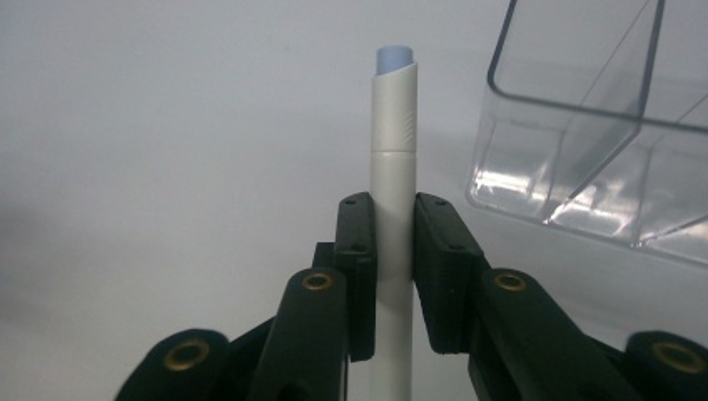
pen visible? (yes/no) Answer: yes
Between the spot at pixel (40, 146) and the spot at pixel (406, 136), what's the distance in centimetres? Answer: 32.9
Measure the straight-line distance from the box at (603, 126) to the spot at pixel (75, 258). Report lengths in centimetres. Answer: 29.7
